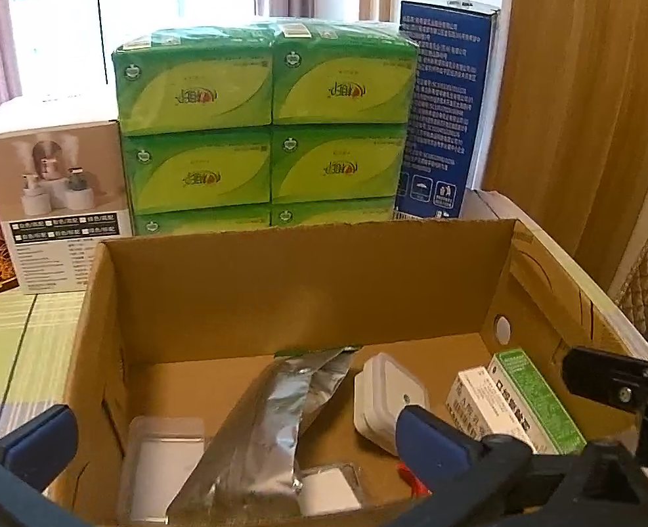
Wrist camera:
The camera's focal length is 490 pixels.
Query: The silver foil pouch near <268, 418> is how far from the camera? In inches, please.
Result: Its depth is about 10.6 inches.
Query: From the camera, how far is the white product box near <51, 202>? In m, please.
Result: That's 0.394 meters.
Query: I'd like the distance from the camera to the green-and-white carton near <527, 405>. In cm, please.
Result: 32.8 centimeters or so.
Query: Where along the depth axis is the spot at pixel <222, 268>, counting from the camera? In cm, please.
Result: Its depth is about 34.9 centimeters.
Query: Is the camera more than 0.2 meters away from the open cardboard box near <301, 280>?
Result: Yes.
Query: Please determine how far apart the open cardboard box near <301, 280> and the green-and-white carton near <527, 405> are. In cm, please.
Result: ~19.7 centimeters
